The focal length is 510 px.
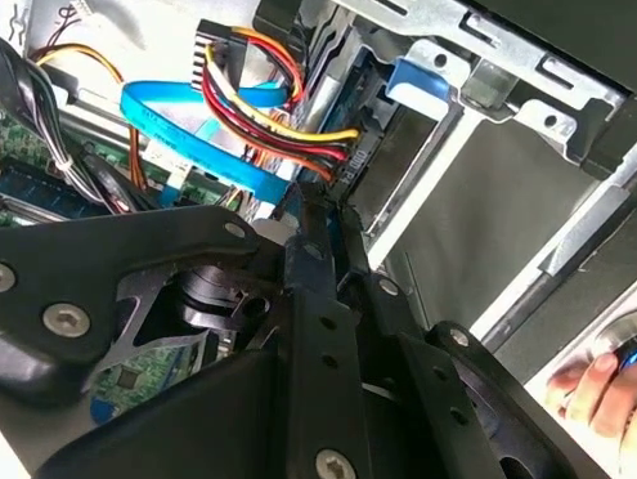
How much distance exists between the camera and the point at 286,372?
0.08 m

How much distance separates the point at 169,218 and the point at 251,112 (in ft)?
0.19

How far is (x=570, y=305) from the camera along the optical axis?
158mm

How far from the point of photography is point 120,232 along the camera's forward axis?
0.293 ft

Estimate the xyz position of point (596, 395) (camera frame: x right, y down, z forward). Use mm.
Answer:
(200, 113, 376)

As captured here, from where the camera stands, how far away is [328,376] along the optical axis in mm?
79

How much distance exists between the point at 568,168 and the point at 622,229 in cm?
4.8

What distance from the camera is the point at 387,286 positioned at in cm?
12.8

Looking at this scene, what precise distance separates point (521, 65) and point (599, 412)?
0.33 m

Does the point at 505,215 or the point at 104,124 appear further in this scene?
the point at 104,124

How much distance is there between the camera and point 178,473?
0.194 feet

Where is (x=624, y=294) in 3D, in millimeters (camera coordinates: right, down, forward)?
(90, 16, 156)

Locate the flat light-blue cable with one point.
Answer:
(194, 142)

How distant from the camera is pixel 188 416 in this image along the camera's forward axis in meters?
0.07

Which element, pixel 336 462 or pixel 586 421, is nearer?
pixel 336 462

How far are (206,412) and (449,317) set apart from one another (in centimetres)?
18.0

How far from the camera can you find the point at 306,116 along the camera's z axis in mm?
157

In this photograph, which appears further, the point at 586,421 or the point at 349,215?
the point at 586,421
